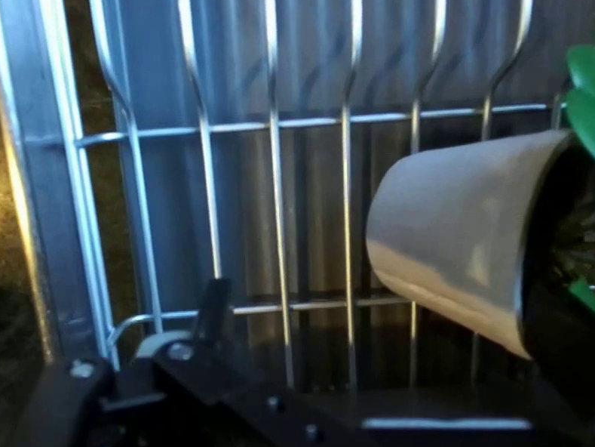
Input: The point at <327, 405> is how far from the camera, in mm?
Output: 252 mm
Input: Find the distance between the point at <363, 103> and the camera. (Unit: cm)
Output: 25.6 cm
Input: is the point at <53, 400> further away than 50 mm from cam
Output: Yep
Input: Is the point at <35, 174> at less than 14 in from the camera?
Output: Yep
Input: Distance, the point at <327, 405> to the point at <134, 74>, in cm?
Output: 17.3 cm
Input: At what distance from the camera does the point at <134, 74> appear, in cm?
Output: 24.6 cm
